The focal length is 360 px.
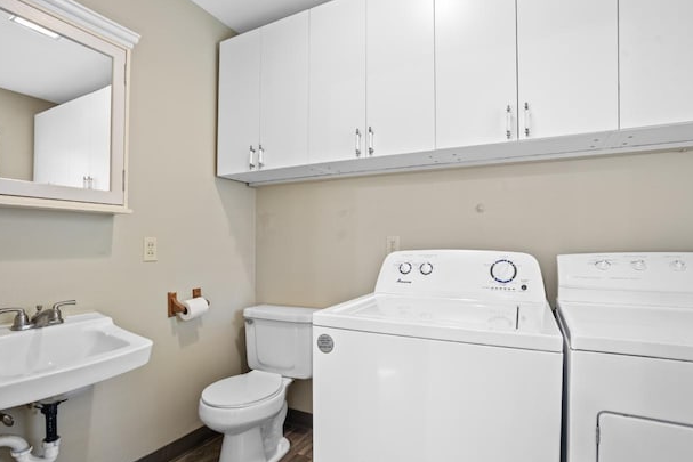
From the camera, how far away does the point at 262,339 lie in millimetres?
2153

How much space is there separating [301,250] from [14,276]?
1372 mm

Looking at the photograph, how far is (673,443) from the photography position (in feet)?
2.90

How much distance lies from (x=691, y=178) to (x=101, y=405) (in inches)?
106

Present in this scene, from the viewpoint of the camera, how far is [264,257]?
2.46 m

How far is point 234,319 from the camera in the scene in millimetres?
2327

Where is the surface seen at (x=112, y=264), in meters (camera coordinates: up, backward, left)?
(-0.16, -1.68, 1.10)

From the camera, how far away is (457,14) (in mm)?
1522

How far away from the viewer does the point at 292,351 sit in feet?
6.73

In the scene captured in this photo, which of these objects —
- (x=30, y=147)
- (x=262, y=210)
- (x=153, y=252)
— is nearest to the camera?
(x=30, y=147)

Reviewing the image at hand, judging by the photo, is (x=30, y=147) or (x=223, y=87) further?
(x=223, y=87)

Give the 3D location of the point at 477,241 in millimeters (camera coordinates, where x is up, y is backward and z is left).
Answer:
(-52, -1830, -657)

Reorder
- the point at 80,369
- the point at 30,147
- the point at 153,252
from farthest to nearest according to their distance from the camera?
1. the point at 153,252
2. the point at 30,147
3. the point at 80,369

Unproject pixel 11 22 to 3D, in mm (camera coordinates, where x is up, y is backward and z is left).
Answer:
(760, -1304, 1219)

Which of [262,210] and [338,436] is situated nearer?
[338,436]

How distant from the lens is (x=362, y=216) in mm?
2130

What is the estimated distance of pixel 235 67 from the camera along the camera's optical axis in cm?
212

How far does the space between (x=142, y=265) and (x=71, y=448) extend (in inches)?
32.2

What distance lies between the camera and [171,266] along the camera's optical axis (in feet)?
6.38

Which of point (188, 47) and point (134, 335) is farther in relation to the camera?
point (188, 47)

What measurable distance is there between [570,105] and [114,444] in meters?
2.41

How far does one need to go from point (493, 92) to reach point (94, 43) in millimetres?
1665

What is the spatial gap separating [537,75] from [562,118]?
0.19 m
